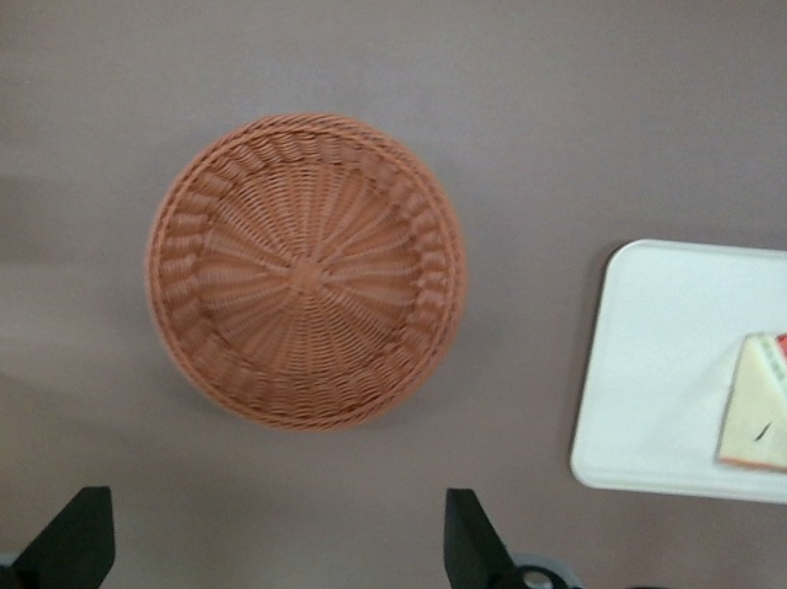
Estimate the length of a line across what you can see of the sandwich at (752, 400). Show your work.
Real span ≈ 13.4 cm
Edges: (752, 335), (752, 469)
Span in pixels = 469 - 335 = 134 px
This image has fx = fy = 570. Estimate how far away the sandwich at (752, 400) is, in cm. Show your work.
Distance from the camera = focal length * real span / span in pixels = 570 * 13.4 / 134 = 57.0 cm
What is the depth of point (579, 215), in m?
0.555
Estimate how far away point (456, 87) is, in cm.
53.3
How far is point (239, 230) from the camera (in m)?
0.552
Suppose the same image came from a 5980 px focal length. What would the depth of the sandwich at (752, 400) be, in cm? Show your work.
Distance from the camera = focal length * real span / span in pixels = 5980 * 13.4 / 134 = 598.0 cm
